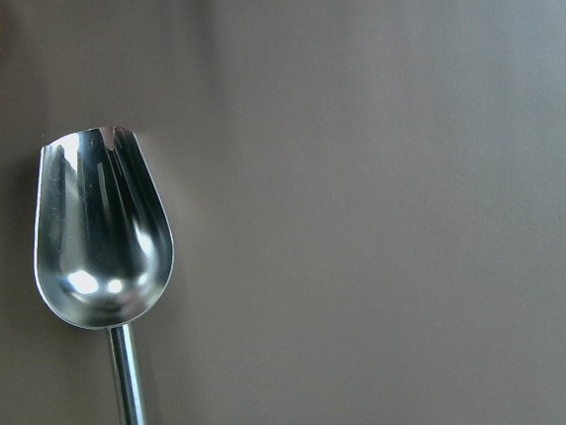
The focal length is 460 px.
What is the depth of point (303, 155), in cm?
36.5
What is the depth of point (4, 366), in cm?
35.4
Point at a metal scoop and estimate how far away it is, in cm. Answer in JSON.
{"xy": [102, 257], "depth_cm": 32.9}
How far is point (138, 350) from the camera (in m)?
0.360
